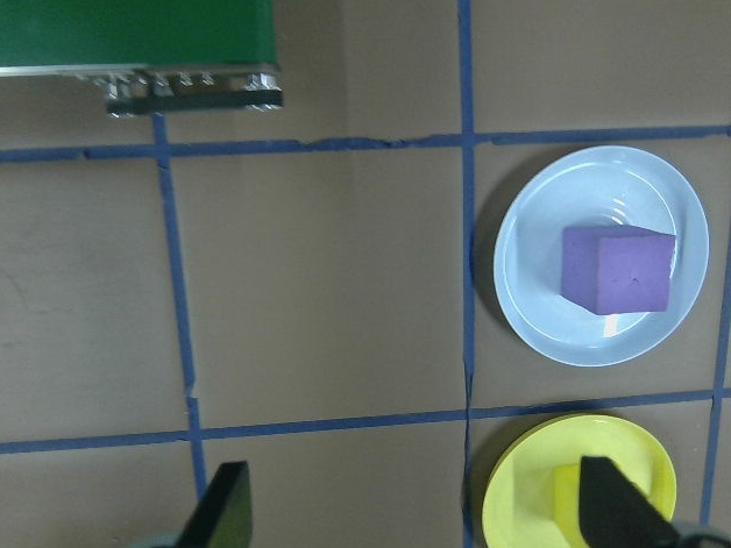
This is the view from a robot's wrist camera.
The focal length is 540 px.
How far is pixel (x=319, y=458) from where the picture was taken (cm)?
roughly 48.4 centimeters

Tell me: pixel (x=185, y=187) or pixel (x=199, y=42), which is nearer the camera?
pixel (x=199, y=42)

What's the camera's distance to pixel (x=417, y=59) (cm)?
roughly 41.7 centimeters

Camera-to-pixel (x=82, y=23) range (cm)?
roughly 33.1 centimeters

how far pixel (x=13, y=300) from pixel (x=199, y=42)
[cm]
roughly 26.5 centimeters

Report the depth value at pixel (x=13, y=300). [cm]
roughly 43.7 centimeters

